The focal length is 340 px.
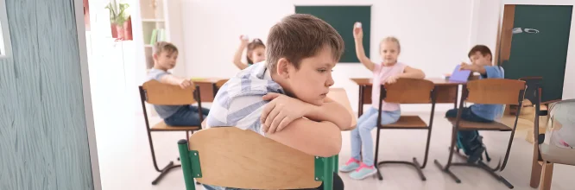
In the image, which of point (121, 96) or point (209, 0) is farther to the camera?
point (209, 0)

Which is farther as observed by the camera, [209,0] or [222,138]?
[209,0]

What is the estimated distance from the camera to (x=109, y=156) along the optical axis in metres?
1.53

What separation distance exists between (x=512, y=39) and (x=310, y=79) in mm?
940

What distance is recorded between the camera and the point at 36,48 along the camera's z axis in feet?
3.81

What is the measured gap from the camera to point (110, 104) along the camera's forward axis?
148 cm

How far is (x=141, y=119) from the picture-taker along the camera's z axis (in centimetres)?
201

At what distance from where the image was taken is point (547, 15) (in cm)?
121

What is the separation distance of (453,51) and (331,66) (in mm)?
2021

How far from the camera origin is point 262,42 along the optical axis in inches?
111

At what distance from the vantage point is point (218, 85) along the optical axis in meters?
2.21

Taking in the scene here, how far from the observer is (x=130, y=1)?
1.56m

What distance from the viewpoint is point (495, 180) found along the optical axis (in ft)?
5.10

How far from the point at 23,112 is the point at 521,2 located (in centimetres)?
179

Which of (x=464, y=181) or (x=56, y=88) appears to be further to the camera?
(x=464, y=181)

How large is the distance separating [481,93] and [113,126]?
5.64 feet

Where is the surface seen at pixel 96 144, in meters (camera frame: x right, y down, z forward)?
(-0.81, 0.21, 1.42)

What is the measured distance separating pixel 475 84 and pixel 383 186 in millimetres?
862

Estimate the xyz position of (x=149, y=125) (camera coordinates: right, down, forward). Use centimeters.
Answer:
(-89, 20, 219)

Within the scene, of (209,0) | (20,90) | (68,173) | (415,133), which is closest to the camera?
(20,90)

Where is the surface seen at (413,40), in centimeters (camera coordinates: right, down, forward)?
(132, -58, 354)

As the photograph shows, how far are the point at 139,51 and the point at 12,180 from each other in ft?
2.67

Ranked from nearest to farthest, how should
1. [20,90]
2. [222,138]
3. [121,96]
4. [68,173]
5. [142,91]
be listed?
[222,138], [20,90], [68,173], [121,96], [142,91]
